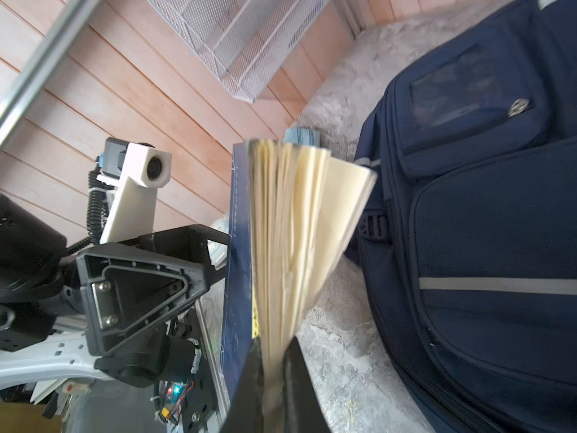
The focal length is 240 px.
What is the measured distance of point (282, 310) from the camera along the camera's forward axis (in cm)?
8.0

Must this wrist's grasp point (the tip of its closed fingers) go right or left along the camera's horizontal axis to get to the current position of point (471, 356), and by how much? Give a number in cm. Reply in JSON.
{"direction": "right", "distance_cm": 13.8}

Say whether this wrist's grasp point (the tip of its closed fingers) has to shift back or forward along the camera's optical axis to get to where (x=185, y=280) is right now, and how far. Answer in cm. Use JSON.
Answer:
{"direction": "forward", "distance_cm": 5.4}

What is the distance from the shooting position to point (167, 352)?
0.371 meters

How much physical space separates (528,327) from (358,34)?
69.8cm

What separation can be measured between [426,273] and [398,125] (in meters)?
0.187

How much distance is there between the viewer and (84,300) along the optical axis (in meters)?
0.148

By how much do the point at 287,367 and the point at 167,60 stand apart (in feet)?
1.952

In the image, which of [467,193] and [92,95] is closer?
[467,193]

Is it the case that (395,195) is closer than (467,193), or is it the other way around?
(467,193)

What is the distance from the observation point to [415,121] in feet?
1.014

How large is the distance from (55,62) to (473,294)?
0.669 meters

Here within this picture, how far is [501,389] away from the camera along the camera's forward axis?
0.581 ft

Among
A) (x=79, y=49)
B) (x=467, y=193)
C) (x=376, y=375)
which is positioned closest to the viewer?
(x=467, y=193)

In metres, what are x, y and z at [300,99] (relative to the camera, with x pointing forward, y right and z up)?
(0.673, 0.030, 0.306)

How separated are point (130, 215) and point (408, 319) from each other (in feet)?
0.865

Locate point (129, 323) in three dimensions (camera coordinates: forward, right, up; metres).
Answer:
(0.151, -0.104, -0.065)

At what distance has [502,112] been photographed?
251mm

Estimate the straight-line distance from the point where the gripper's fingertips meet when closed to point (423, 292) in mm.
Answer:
176

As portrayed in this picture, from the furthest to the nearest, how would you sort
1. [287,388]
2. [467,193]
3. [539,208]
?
[467,193] > [539,208] > [287,388]

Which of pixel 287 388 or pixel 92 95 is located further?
pixel 92 95

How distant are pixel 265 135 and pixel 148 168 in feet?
1.600

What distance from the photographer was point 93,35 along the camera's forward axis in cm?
41.6

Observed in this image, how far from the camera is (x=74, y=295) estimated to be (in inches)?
7.83

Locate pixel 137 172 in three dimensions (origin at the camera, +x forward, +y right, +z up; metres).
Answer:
(0.195, -0.128, 0.035)

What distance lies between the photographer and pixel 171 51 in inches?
18.98

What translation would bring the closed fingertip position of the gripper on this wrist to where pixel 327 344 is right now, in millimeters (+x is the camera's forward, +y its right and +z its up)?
(209, 54, -98)
